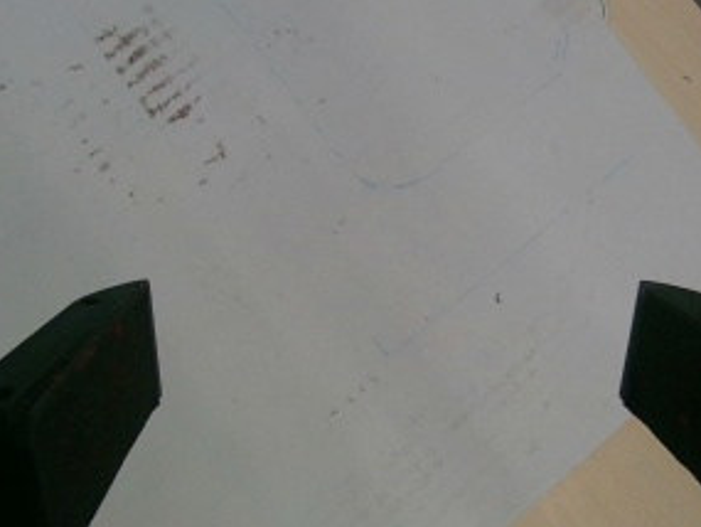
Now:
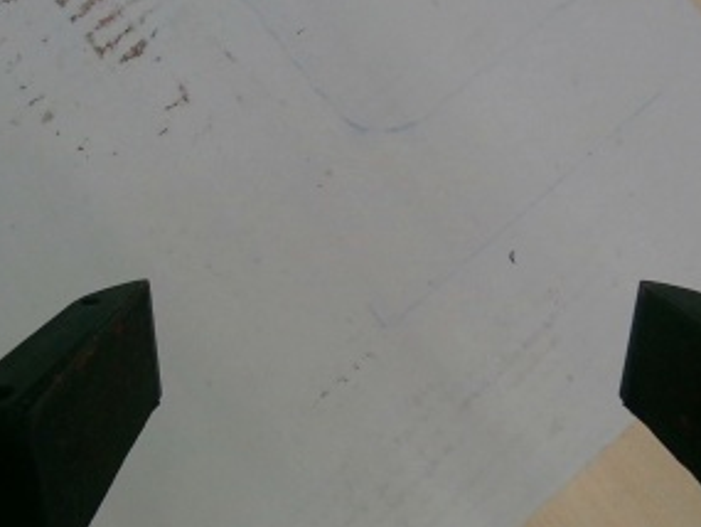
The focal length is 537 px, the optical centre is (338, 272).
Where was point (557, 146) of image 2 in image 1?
[538, 204]
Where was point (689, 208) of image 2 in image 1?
[651, 260]
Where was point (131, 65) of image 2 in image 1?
[177, 125]
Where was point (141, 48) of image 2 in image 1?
[186, 110]
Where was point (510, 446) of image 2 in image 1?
[493, 463]
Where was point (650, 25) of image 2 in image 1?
[618, 104]
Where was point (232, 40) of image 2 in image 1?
[264, 106]
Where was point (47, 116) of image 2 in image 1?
[104, 166]
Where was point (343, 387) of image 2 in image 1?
[350, 407]
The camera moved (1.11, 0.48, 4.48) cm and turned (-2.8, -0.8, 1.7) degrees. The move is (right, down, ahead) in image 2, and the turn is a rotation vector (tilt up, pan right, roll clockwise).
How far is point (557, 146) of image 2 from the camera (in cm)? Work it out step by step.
Same point in image 1: (538, 204)
Lens distortion: small
With the camera's turn undone = (538, 204) rotated by (2.8, 0.8, -1.7) degrees = (546, 171)
Disparity in y = 171 − 146 = 25 px
Pixels from centre = 171 − 272 = -101 px
Depth = (focal length × move down − pixels from centre × move ahead) ÷ disparity = (537 × 0.48 − (-101) × 4.48) ÷ 25 = (257.76 − (-452.48)) ÷ 25 = 710.24 ÷ 25 = 28.4 cm
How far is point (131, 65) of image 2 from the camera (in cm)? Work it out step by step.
Same point in image 1: (177, 125)
Lens distortion: small
With the camera's turn undone = (177, 125) rotated by (2.8, 0.8, -1.7) degrees = (178, 102)
Disparity in x = 178 − 131 = 47 px
Pixels from centre = 178 − 338 = -160 px
Depth = (focal length × move right − pixels from centre × move ahead) ÷ disparity = (537 × 1.11 − (-160) × 4.48) ÷ 47 = (596.07 − (-716.8)) ÷ 47 = 1312.87 ÷ 47 = 27.9 cm
